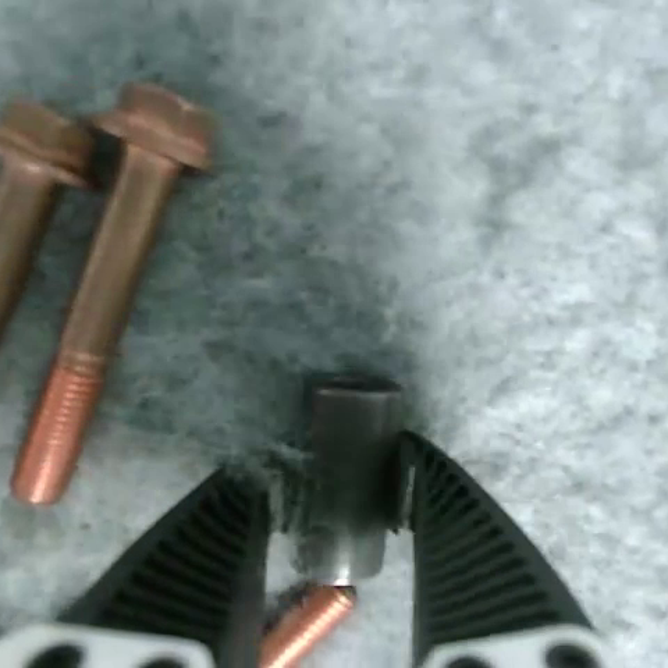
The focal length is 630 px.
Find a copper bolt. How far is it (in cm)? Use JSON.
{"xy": [166, 131], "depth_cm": 9.5}
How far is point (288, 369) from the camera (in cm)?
11.4
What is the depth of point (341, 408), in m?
0.10
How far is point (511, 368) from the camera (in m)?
0.12
